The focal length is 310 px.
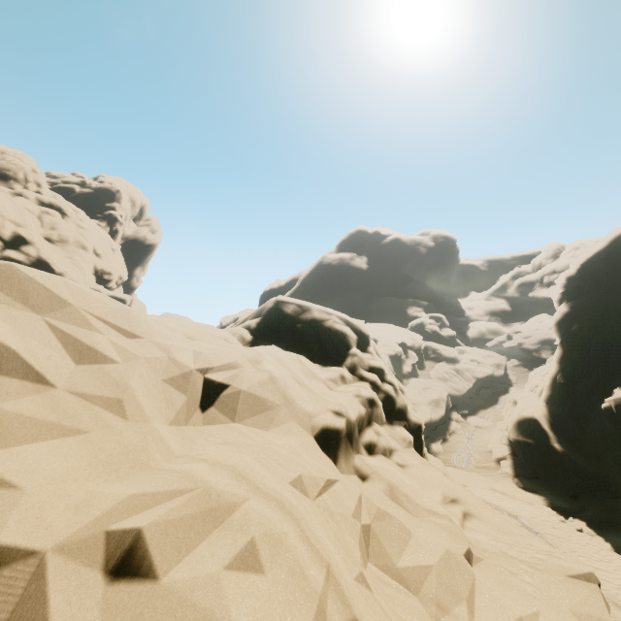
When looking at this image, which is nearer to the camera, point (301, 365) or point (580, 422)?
point (301, 365)

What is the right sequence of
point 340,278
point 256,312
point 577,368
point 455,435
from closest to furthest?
1. point 256,312
2. point 577,368
3. point 455,435
4. point 340,278

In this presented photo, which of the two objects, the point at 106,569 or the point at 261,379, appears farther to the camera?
the point at 261,379

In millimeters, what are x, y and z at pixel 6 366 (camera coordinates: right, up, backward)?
(-2872, -527, -2932)

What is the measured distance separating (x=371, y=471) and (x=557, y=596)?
3048 mm

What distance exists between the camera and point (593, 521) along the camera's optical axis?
64.9 ft

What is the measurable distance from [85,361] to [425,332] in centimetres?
5817

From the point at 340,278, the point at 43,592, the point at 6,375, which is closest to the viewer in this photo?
the point at 43,592

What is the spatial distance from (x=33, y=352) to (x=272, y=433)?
124 inches

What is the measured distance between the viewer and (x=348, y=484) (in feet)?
16.4

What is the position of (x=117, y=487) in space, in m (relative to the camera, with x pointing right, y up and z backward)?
(-1.62, -1.49, -2.61)

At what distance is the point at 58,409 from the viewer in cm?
301

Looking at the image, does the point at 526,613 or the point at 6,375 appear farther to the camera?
the point at 526,613

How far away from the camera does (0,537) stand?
79.0 inches

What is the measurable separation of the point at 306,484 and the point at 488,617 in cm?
304

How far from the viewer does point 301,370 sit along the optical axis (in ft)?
23.7

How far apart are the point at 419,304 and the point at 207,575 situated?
233ft

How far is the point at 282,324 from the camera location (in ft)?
29.6

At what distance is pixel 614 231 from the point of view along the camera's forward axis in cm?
2339

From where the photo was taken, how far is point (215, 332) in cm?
700

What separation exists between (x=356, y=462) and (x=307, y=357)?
3.16 metres

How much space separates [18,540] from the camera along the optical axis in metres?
2.04

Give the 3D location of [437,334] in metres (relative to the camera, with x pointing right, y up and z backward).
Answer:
(23.22, -4.36, -56.94)
